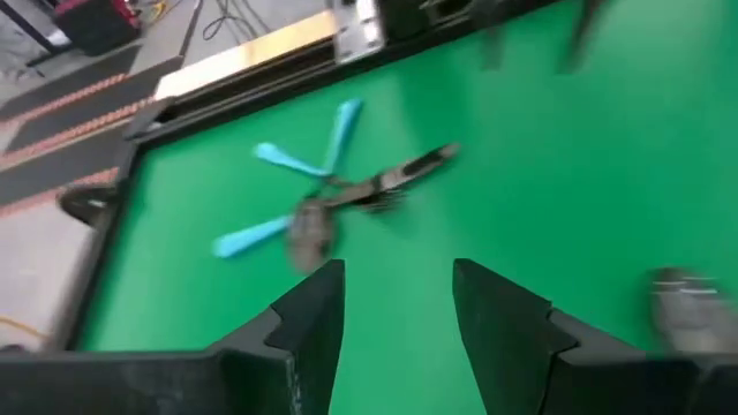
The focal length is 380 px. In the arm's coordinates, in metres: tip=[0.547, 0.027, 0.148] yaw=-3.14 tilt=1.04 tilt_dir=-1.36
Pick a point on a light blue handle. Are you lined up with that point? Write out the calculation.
Light blue handle: at (236, 241)
Going straight down, the gripper lands at: (471, 384)
Offset right in the picture ≈ -0.189 m
Offset up in the picture ≈ 0.132 m
Picture right, in the arm's axes = (cos(yaw), sin(yaw)) = (cos(-3.14), sin(-3.14)) = (-1.000, -0.002)
Picture up, in the arm's axes = (-sin(yaw), cos(yaw)) = (0.002, -1.000)
Move = offset right · picture right + offset up · picture up = -0.189 · (-1.000, -0.002) + 0.132 · (0.002, -1.000) = (0.189, -0.132) m
Goal = tip + move = (0.547, 0.027) + (0.189, -0.132) = (0.736, -0.105) m
Distance to move = √(0.189² + (-0.132)²) = 0.231 m
Lined up (within 0.02 m)? 0.231 ≥ 0.02, so no
